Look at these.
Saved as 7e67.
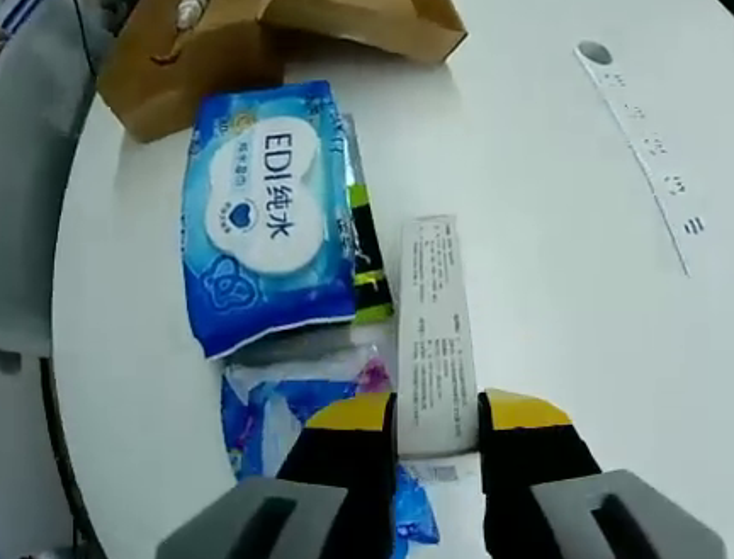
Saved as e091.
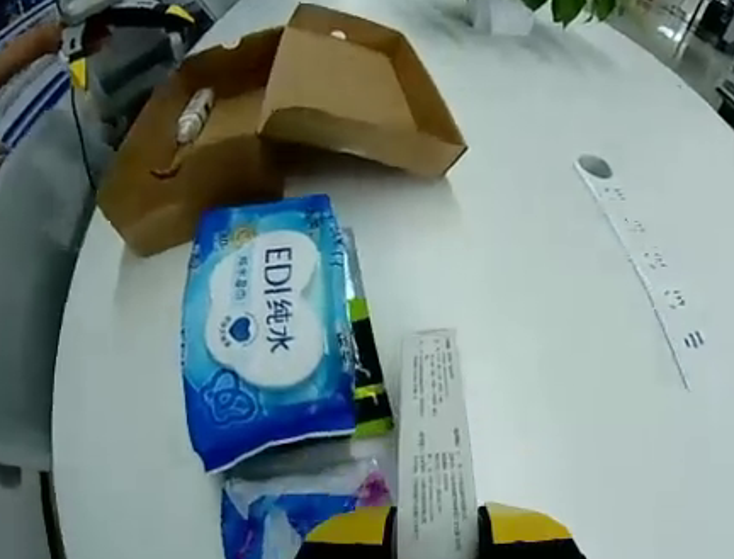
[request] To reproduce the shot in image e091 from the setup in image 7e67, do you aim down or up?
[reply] up
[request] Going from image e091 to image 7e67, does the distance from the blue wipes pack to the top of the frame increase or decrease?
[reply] decrease
